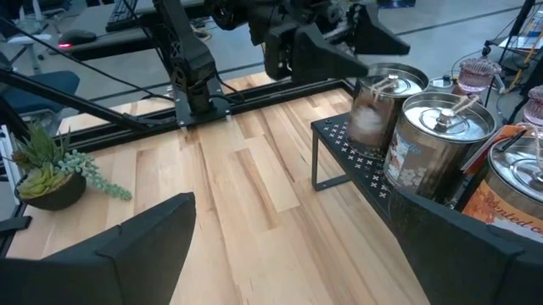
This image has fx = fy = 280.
Could you tell me the side and height adjustment to line the gripper up with the orange label at (487, 207), in centimeters? A rough figure will do.
=> right 15 and down 5
How far should the end effector advance along its axis to be level with the orange label at (487, 207), in centimeters? A rough figure will do. Number only.
=> 8
